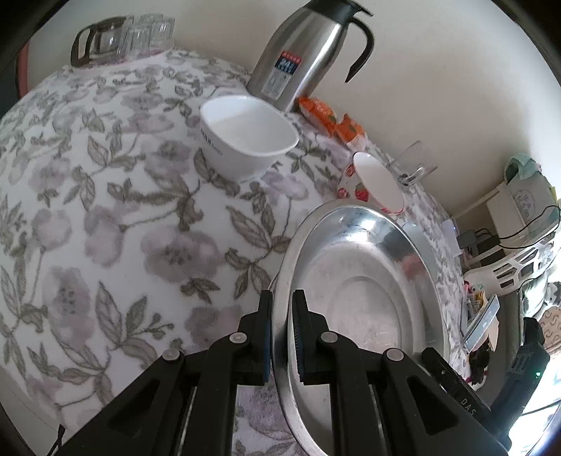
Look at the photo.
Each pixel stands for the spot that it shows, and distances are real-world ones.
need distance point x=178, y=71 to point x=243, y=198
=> 33.5 cm.
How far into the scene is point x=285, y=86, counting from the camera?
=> 30.8 cm.
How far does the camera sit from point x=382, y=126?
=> 48.3 cm.
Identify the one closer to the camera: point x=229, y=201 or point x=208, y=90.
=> Point x=229, y=201.
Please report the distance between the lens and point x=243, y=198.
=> 23.8 cm.
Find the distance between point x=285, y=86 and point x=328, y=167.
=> 16.9 cm.
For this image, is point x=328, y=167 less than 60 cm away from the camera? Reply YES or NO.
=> YES.
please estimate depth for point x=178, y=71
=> 29.1 cm.
